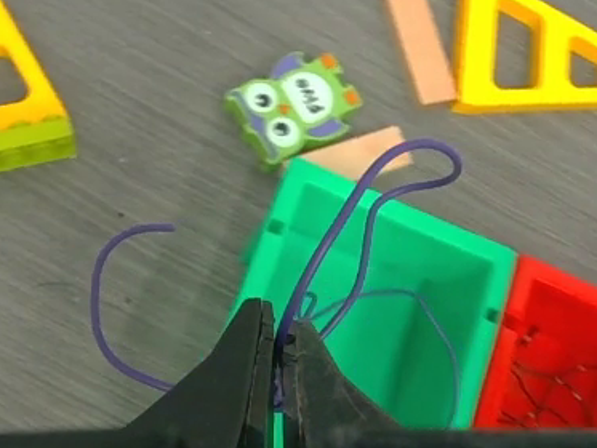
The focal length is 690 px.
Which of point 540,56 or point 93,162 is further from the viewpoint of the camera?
point 540,56

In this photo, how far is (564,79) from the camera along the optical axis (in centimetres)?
44.4

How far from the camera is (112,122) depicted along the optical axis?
0.383 meters

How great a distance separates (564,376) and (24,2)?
1.236ft

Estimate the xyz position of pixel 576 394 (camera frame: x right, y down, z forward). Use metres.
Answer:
(0.164, 0.100, 0.403)

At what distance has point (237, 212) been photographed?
389 mm

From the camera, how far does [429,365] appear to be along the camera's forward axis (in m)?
0.356

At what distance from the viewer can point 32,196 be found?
1.194 feet

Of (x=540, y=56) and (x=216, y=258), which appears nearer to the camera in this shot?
(x=216, y=258)

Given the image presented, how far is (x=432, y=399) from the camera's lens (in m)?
0.337

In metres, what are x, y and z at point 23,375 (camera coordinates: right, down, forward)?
(-0.138, 0.076, 0.343)

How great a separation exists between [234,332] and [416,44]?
0.337 metres

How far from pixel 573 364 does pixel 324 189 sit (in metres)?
0.200

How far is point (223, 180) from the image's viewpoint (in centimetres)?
39.1

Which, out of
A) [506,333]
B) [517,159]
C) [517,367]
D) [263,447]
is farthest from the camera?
[517,159]

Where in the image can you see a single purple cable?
(320, 258)

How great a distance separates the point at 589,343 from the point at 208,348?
0.691ft

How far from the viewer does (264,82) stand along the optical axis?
39.1 cm
